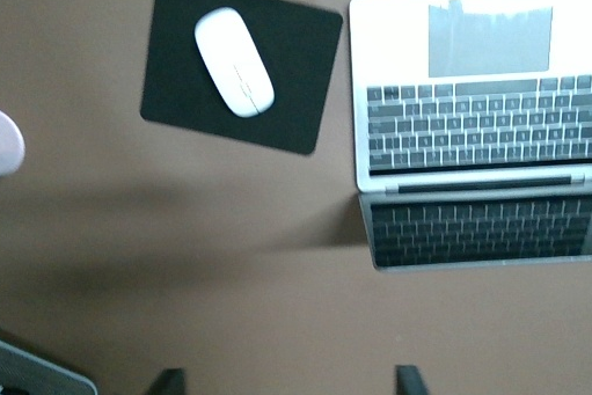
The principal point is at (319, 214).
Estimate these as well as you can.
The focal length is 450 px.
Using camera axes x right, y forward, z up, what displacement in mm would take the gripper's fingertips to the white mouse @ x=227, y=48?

(-87, 310, 239)

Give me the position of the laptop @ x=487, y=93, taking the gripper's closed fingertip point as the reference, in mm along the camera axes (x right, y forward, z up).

(197, 335, 198)

